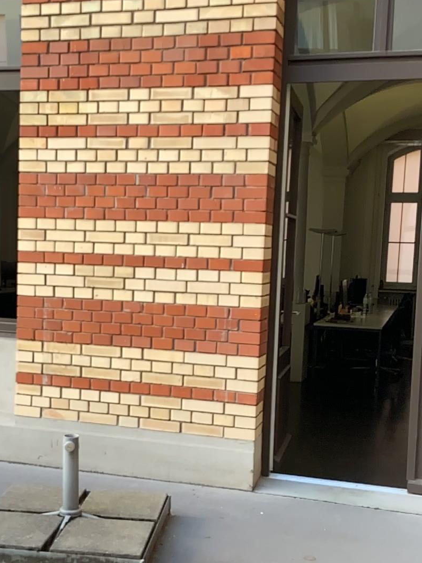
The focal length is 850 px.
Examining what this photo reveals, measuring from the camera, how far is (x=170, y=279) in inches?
196

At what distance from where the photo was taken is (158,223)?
4.98 m

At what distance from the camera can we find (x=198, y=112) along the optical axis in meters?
4.90

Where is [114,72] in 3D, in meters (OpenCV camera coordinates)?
(-0.57, -1.23, 5.03)

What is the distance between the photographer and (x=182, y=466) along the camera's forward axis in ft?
16.0

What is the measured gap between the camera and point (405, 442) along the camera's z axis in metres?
4.99

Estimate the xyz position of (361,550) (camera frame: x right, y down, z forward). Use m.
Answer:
(0.71, 1.27, 3.98)

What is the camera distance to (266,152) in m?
4.84

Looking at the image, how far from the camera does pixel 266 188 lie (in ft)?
15.9

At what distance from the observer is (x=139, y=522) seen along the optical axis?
3972 millimetres

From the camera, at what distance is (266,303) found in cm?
489
